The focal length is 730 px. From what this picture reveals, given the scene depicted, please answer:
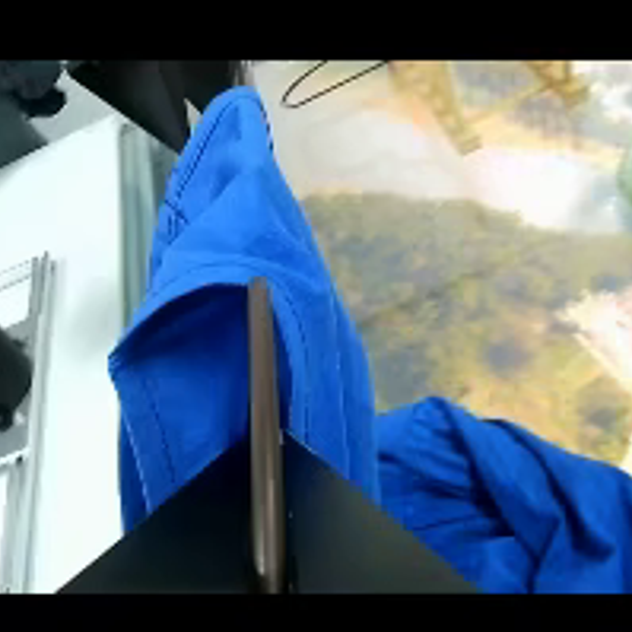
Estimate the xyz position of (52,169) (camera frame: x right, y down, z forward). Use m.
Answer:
(-0.377, -0.209, 1.036)

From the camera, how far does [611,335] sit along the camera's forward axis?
509mm

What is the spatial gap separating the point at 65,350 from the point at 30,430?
0.363 feet

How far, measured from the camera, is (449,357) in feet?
1.786

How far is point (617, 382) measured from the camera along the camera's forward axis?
482 mm

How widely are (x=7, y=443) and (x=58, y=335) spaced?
0.492 ft

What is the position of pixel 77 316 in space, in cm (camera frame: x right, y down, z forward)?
(-24.9, 0.0, 74.9)

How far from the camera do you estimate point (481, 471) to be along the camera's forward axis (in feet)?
1.545

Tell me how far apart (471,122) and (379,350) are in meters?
0.295

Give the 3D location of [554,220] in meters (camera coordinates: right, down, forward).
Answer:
(0.190, -0.076, 0.607)

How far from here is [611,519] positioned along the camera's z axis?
1.371 ft

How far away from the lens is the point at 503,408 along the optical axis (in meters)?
0.498

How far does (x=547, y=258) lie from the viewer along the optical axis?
57.9 cm

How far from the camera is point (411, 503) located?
0.488m

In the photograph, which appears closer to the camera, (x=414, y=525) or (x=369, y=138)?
(x=414, y=525)

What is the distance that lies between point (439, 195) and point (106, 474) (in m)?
0.384

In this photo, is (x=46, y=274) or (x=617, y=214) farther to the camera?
(x=46, y=274)

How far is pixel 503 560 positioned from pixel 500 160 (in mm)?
387

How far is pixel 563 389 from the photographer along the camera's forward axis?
0.492 m

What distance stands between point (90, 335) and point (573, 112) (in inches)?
19.69

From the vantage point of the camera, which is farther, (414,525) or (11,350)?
(11,350)
